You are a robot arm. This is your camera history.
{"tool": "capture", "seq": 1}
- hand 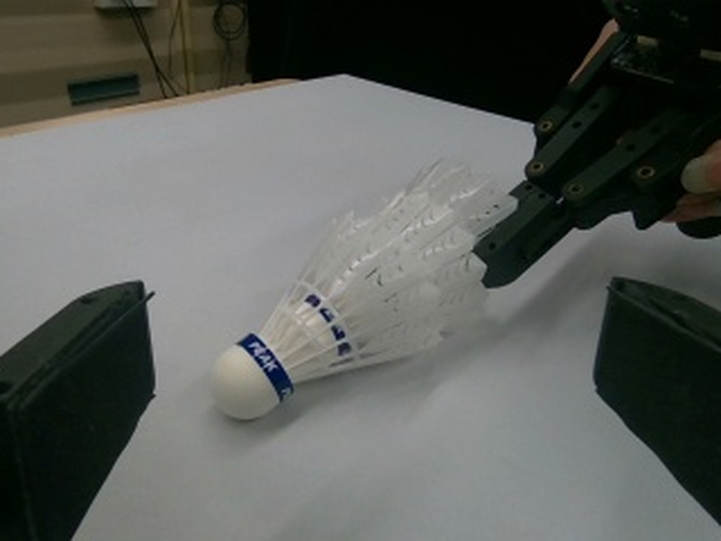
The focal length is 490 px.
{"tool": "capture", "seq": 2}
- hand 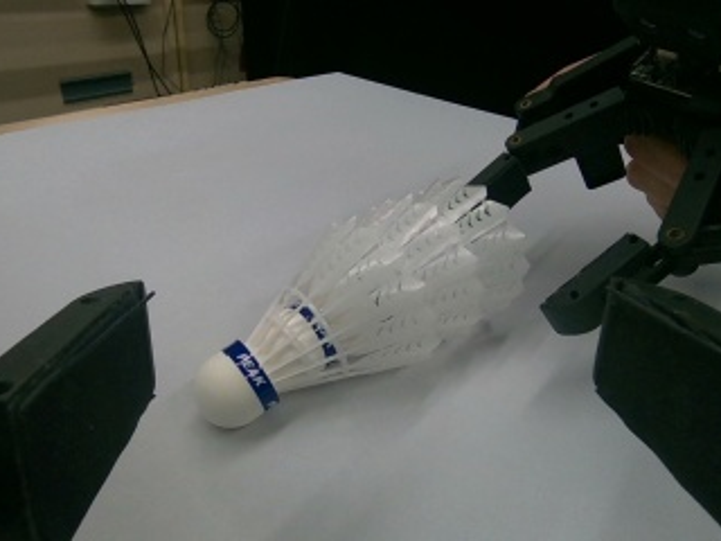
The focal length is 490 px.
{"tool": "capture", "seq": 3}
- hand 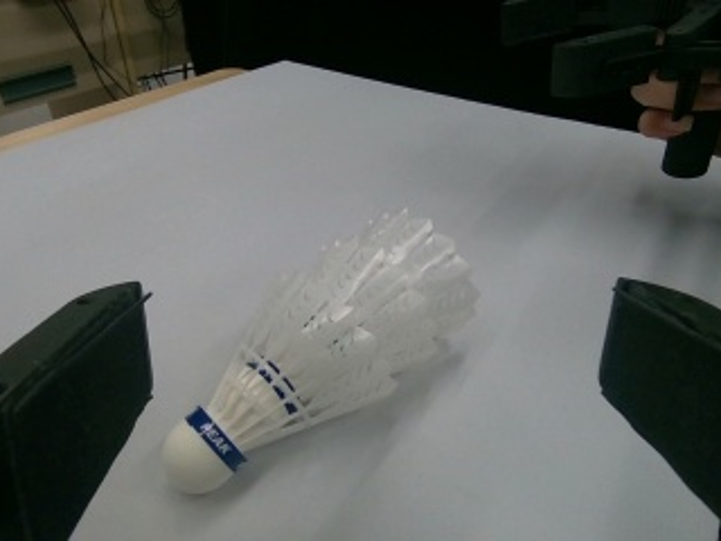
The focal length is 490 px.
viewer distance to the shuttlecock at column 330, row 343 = 17.2 centimetres.
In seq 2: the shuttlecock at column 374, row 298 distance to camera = 16.7 centimetres.
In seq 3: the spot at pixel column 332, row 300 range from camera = 17.7 centimetres.
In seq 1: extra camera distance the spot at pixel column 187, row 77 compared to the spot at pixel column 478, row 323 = 133.8 centimetres.
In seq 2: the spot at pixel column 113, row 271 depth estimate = 23.6 centimetres.
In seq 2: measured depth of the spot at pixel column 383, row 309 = 16.8 centimetres.
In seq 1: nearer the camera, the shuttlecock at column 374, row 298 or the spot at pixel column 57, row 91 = The shuttlecock at column 374, row 298.
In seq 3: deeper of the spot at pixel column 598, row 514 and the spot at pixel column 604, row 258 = The spot at pixel column 604, row 258.
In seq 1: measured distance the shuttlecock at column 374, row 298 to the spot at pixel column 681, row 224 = 16.9 centimetres.
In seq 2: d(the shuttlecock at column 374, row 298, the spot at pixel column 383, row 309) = 0.5 centimetres.
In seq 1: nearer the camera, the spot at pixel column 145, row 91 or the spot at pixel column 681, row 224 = The spot at pixel column 681, row 224.
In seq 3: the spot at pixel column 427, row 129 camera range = 44.1 centimetres.
